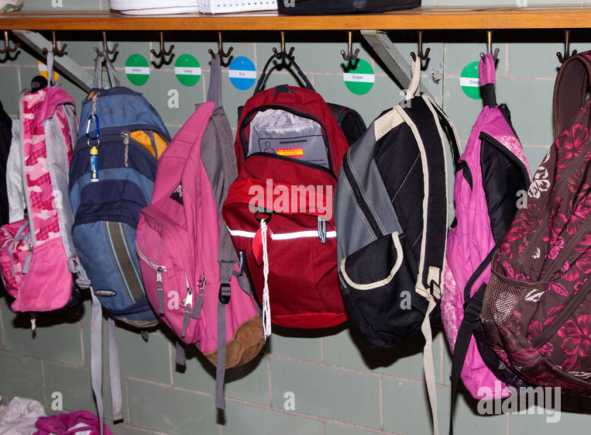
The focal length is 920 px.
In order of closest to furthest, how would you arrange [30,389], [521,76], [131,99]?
1. [521,76]
2. [131,99]
3. [30,389]

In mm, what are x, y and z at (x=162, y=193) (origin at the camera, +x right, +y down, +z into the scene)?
(-323, -58, 2225)

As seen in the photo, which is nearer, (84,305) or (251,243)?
(251,243)

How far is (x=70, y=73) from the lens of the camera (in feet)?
8.38

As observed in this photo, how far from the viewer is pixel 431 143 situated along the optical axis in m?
1.97

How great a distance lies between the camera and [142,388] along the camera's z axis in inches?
108

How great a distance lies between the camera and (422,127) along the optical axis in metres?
1.98

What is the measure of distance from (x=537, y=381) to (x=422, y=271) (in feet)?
1.09

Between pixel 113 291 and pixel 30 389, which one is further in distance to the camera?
pixel 30 389

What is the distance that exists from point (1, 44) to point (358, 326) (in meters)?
1.51

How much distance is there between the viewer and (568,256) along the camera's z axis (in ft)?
5.57

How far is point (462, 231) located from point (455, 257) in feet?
0.19

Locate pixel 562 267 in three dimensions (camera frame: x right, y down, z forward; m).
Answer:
(0.50, 0.09, 1.70)

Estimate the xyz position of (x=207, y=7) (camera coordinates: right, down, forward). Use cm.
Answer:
(-20, -48, 209)

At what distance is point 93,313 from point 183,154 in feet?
1.84

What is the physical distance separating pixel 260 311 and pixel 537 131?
0.79 meters

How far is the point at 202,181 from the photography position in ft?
7.24

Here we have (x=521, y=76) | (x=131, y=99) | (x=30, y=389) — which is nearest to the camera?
(x=521, y=76)

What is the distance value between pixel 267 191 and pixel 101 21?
1.89 ft

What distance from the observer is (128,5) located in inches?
86.3

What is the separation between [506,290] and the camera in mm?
1731

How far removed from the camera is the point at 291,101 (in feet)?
6.84
